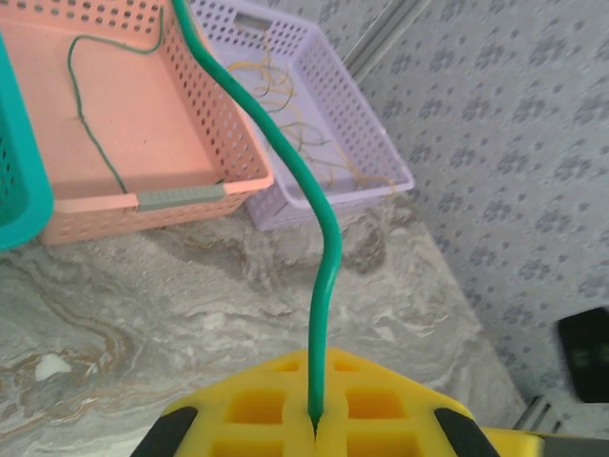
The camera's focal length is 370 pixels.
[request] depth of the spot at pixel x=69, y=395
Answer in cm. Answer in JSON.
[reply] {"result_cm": 27.2}
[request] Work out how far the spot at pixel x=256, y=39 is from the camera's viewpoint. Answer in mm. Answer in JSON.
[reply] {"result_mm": 595}
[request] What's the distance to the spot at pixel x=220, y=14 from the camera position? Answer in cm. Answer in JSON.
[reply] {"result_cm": 52.5}
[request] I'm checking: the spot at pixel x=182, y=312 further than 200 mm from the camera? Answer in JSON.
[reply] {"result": true}
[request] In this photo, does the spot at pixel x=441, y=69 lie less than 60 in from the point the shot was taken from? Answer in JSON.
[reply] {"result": true}
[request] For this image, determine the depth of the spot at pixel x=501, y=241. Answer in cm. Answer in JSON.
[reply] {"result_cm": 65.5}
